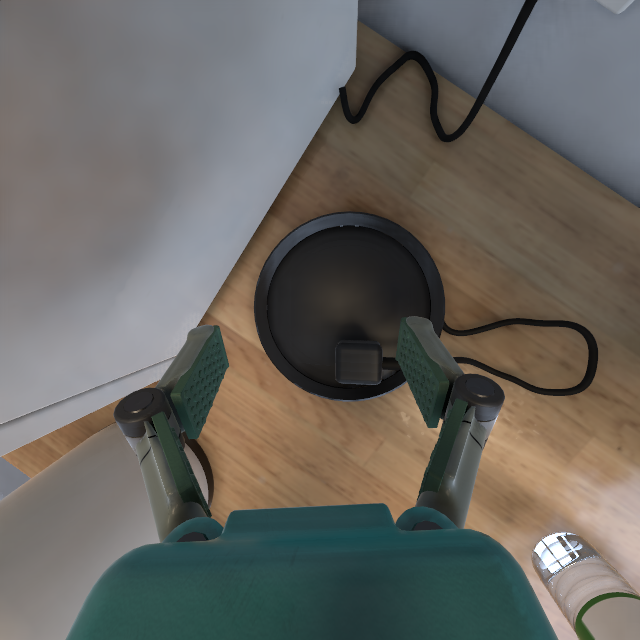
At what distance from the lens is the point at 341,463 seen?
12.28 inches

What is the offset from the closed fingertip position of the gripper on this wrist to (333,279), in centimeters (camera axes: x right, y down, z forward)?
(1.7, -5.2, 13.9)

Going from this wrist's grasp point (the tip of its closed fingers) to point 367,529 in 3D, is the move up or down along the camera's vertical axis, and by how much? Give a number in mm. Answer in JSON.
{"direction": "down", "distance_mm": 25}

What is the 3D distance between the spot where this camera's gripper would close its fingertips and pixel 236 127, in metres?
0.14

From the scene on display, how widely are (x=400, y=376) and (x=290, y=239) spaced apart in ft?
0.55

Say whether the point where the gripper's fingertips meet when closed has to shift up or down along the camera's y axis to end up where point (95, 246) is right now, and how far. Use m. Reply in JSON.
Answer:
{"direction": "up", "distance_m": 0.047}

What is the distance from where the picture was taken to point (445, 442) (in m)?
0.08

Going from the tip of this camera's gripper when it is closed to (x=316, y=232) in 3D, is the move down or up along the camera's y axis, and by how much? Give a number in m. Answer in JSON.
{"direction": "up", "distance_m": 0.097}

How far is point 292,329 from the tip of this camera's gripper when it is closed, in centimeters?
15.1

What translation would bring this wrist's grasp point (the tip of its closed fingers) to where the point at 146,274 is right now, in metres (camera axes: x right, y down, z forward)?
(-0.102, -0.041, 0.038)

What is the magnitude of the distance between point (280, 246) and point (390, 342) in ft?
0.46

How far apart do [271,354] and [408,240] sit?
0.17 meters

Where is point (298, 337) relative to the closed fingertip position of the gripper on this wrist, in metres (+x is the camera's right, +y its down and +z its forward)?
(-0.017, 0.004, 0.149)

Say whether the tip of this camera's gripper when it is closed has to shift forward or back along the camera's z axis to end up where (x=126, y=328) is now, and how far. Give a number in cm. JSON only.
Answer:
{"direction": "forward", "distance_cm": 5.3}

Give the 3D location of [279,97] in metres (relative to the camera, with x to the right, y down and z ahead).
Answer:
(-0.026, -0.142, 0.182)

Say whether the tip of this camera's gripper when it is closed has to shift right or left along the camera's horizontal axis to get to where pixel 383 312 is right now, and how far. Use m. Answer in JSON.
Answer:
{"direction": "right", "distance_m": 0.065}

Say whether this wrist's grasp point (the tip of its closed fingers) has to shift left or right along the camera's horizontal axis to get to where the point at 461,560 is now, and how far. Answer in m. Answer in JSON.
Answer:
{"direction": "right", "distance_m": 0.026}

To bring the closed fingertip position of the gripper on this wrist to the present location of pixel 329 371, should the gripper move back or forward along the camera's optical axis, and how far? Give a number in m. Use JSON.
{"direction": "forward", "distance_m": 0.150}

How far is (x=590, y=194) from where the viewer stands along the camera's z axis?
0.853 feet

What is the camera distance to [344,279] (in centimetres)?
27.4
